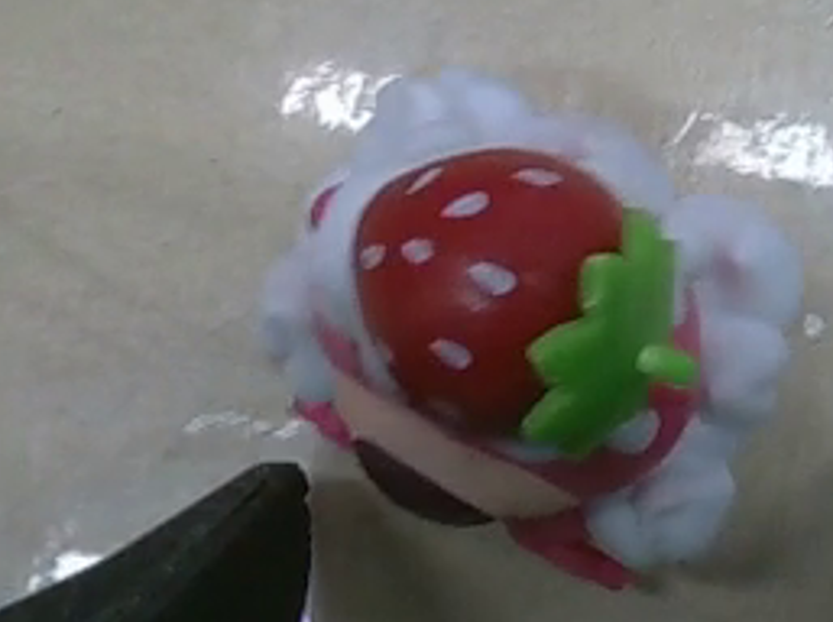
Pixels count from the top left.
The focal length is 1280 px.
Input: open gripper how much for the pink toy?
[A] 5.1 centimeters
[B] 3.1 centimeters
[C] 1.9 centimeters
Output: [A]
